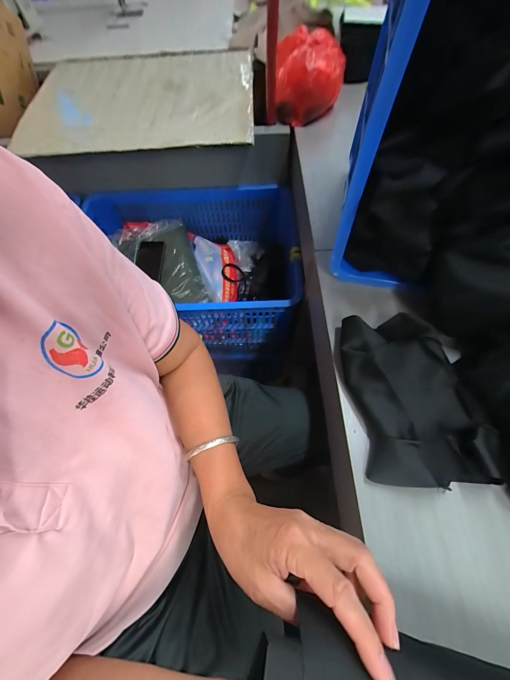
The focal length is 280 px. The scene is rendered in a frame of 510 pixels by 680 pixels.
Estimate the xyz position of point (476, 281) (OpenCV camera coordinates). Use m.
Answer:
(0.291, -0.077, 0.372)

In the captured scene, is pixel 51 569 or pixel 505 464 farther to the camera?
pixel 505 464

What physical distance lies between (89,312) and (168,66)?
0.97 m

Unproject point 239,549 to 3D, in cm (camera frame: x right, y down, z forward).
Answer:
(-1.3, 16.8, 22.8)

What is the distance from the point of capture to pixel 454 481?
0.36 metres

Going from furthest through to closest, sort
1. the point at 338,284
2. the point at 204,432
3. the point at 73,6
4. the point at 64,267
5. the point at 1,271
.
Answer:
1. the point at 73,6
2. the point at 338,284
3. the point at 204,432
4. the point at 64,267
5. the point at 1,271

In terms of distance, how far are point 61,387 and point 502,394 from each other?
1.560ft

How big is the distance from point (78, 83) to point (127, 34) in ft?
0.89

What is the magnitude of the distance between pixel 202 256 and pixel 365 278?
0.56m

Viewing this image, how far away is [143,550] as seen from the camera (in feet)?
1.00

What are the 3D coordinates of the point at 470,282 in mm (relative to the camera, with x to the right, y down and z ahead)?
(287, -77, 378)

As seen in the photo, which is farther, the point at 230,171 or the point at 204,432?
the point at 230,171

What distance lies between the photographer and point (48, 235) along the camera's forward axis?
0.587 ft

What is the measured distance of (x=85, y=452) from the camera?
224mm

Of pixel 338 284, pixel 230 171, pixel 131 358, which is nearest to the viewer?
pixel 131 358

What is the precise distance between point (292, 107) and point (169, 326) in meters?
0.69

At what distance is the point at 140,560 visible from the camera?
0.31 meters

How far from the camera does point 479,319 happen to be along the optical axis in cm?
38.8

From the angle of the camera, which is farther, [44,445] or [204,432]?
[204,432]

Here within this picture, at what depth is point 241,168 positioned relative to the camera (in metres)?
0.75

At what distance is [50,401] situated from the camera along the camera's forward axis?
0.624ft

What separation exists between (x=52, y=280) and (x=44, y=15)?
142.5 centimetres

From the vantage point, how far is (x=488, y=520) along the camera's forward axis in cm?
34.0
